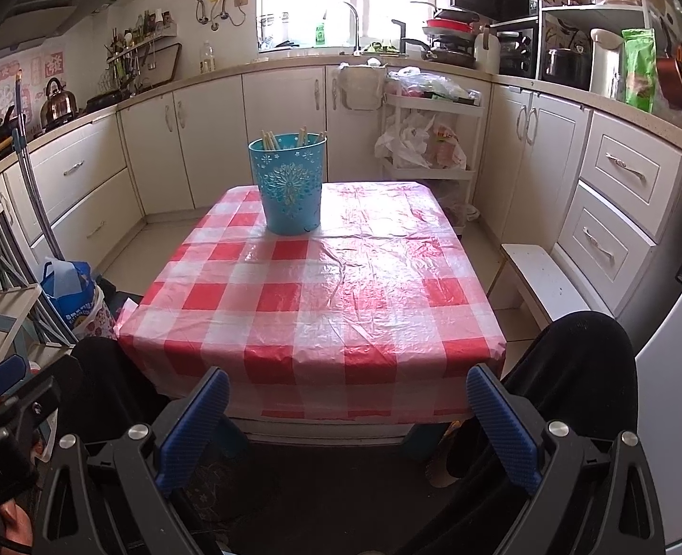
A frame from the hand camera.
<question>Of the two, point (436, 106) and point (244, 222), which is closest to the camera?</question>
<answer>Point (244, 222)</answer>
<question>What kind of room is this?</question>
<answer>A home kitchen.</answer>
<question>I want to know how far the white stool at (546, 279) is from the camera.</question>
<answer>Approx. 66.7 centimeters</answer>
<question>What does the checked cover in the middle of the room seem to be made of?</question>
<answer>It seems to be made of shiny plastic or vinyl.</answer>
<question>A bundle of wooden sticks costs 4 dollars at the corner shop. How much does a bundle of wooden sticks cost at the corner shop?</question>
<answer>4 dollars</answer>
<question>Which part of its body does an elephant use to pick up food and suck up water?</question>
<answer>An elephant uses its trunk.</answer>
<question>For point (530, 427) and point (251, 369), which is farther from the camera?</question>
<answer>Point (251, 369)</answer>
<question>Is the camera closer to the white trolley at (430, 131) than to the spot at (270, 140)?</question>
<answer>No</answer>
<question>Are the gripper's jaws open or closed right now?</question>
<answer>The gripper is open, with its two jaws wide apart.</answer>
